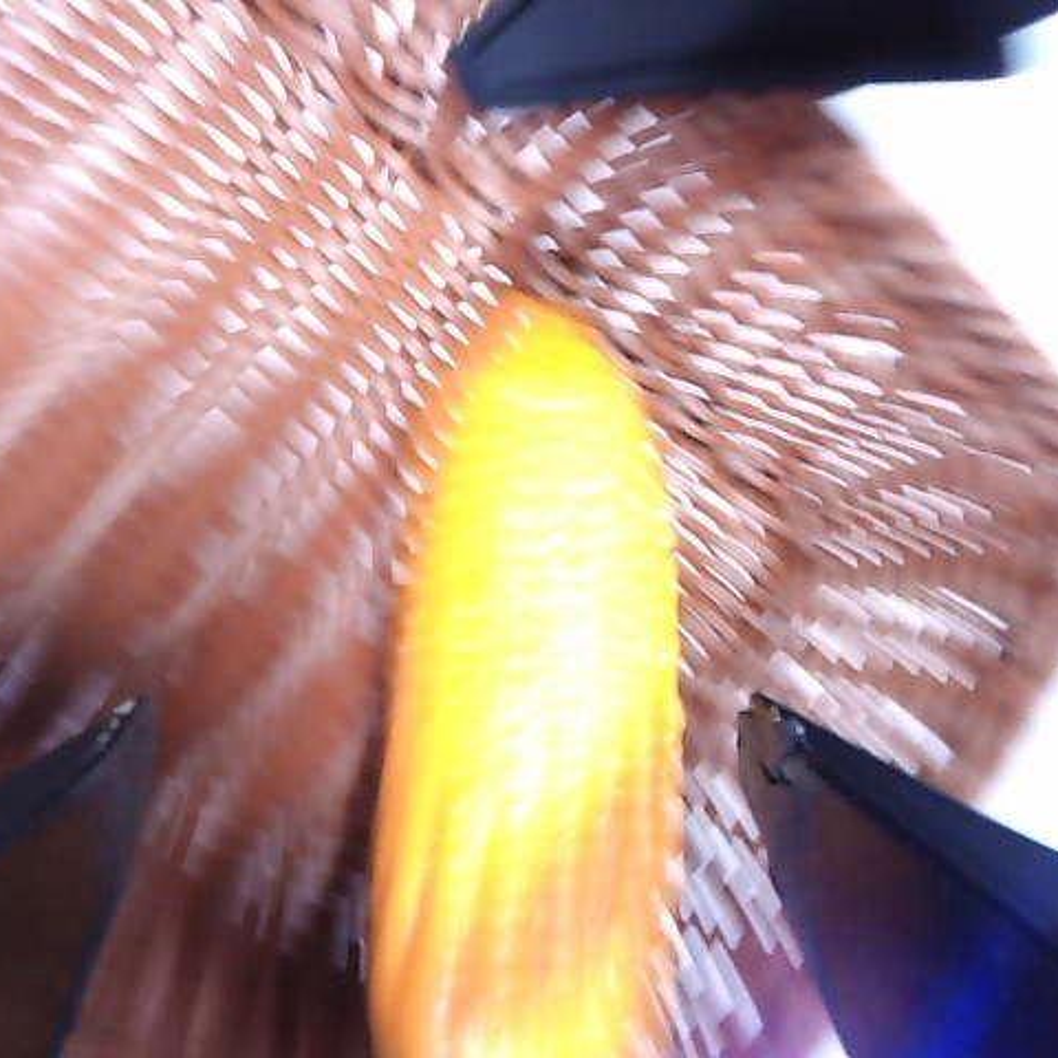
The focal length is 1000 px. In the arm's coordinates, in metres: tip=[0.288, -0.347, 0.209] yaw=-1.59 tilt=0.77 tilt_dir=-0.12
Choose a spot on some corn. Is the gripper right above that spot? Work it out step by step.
Corn: pixel (534, 730)
Where the gripper would land: (450, 732)
Error right in the picture ≈ 0.010 m
Error up in the picture ≈ -0.001 m
Picture right, in the arm's axes = (cos(yaw), sin(yaw)) = (cos(-1.59), sin(-1.59)) = (-0.019, -1.000)
Picture up, in the arm's axes = (-sin(yaw), cos(yaw)) = (1.000, -0.019)
Move = error right · picture right + error up · picture up = 0.010 · (-0.019, -1.000) + (-0.001) · (1.000, -0.019) = (-0.001, -0.010) m
New position = tip + move = (0.288, -0.347) + (-0.001, -0.010) = (0.287, -0.357) m
Distance to move = √((-0.001)² + (-0.010)²) = 0.010 m
Lined up (within 0.02 m)? 0.010 < 0.02, so yes
